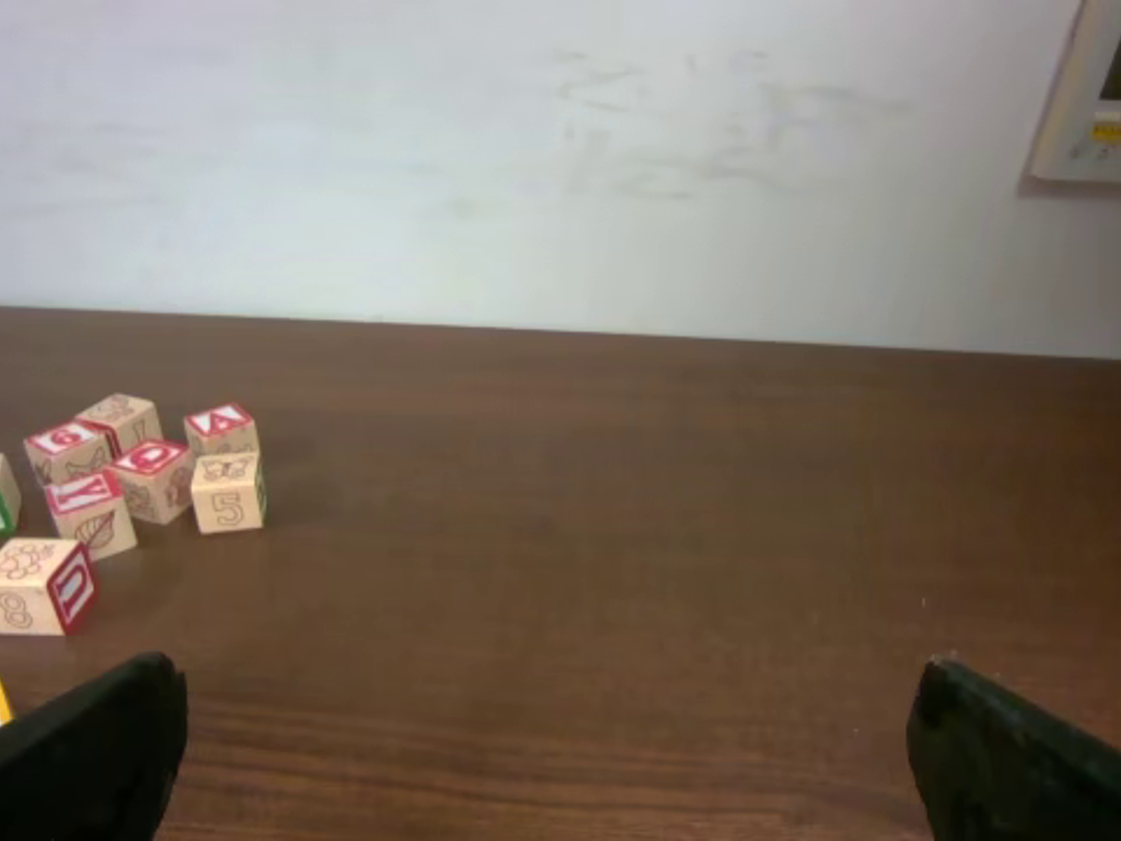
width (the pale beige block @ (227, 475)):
35 millimeters
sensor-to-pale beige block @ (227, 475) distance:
389 millimeters
